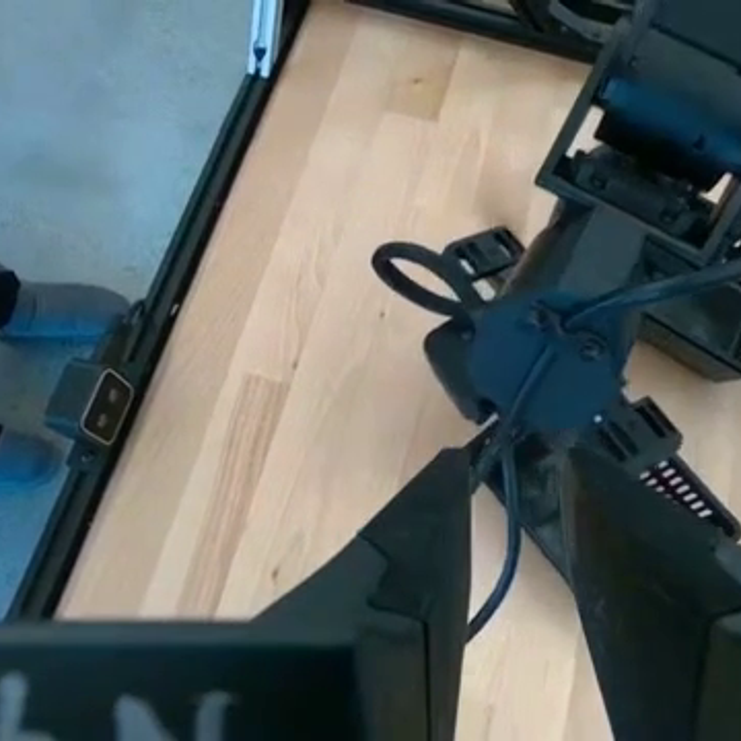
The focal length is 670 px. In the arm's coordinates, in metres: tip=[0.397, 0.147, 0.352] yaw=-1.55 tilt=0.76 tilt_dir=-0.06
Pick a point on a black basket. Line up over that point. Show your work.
Black basket: pixel (727, 357)
Going straight down, the gripper lands at: (413, 609)
Error right in the image ≈ 0.215 m
Error up in the image ≈ 0.166 m
Image right, in the arm's axes = (cos(yaw), sin(yaw)) = (cos(-1.55), sin(-1.55)) = (0.021, -1.000)
Image up, in the arm's axes = (-sin(yaw), cos(yaw)) = (1.000, 0.021)
Move = error right × image right + error up × image up = 0.215 × (0.021, -1.000) + 0.166 × (1.000, 0.021) = (0.171, -0.212) m
New position = tip + move = (0.397, 0.147) + (0.171, -0.212) = (0.568, -0.065) m
Distance to move = √(0.171² + (-0.212)²) = 0.272 m
Lined up already (within 0.02 m)? 0.272 ≥ 0.02, so no
